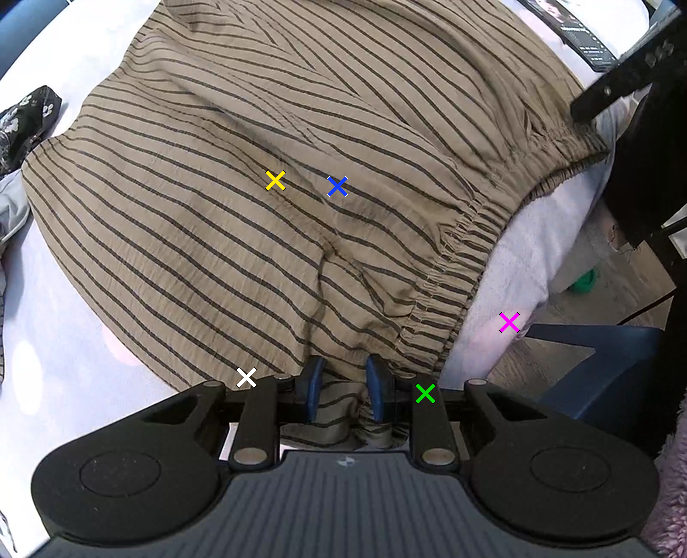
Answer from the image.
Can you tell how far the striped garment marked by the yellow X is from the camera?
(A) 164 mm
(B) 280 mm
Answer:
A
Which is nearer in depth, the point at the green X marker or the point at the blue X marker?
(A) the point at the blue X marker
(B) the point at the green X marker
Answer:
B
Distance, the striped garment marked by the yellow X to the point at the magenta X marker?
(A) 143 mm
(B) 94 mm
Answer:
A
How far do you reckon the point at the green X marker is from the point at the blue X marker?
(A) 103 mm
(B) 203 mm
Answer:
A
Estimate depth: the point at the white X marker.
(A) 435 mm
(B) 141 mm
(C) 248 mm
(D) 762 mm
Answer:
B
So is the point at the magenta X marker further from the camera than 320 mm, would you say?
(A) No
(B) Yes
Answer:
A
